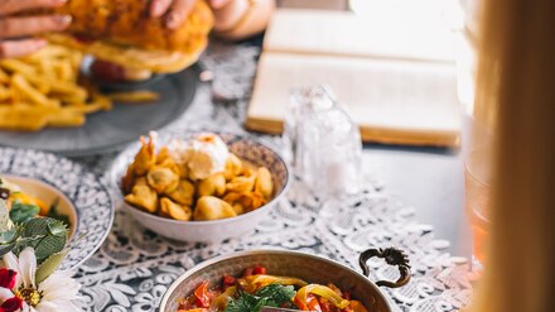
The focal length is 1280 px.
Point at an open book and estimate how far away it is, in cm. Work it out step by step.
Position in the image: (362, 75)
Endpoints: (264, 54), (455, 95)
Size in pixels = √((455 - 264)² + (95 - 54)²) = 195 px
Real size ≈ 22.9 cm
Depth = focal length · real size / size in pixels = 1280 · 22.9 / 195 = 150.3 cm
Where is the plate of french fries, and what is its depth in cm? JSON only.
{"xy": [59, 104], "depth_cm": 146.2}
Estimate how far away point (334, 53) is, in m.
1.55
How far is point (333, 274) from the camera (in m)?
1.09
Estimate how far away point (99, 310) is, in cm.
114.1
